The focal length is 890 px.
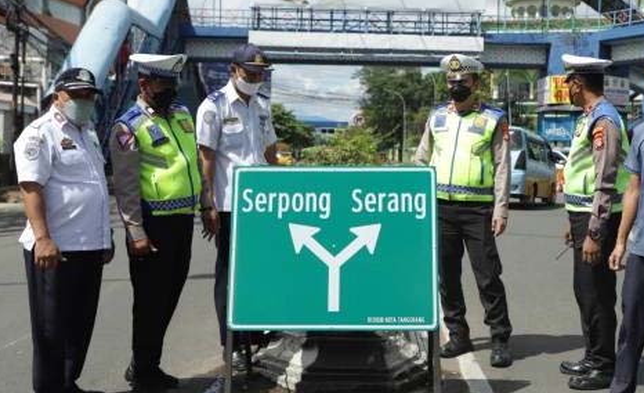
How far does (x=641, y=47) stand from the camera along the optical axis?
38.4 meters

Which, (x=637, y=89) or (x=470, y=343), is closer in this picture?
(x=470, y=343)

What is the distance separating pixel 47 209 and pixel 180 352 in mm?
1978

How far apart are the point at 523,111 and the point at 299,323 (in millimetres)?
67278

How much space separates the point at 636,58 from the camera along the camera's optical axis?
38405 mm

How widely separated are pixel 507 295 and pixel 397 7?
32722mm

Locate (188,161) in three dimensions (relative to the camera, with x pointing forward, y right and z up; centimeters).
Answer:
(527, -78, 21)

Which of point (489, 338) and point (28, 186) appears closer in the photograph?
point (28, 186)

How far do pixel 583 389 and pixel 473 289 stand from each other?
3850 mm

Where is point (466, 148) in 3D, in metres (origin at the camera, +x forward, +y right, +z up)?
(5.94, 0.97, 0.32)

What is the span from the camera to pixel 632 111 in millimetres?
50239

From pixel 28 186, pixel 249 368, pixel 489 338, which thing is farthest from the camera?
pixel 489 338

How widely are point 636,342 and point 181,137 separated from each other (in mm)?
2780

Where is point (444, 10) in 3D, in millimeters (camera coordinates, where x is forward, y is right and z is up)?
(40022, 5528, 8405)

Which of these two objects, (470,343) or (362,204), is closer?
(362,204)

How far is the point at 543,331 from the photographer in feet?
23.2

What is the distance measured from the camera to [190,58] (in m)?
43.0

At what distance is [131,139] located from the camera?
508 cm

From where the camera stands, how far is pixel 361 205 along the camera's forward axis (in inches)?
195

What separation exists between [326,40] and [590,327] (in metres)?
35.4

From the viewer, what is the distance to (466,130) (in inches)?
235

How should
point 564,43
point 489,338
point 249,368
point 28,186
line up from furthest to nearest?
point 564,43
point 489,338
point 249,368
point 28,186

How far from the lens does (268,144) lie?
6.06 metres
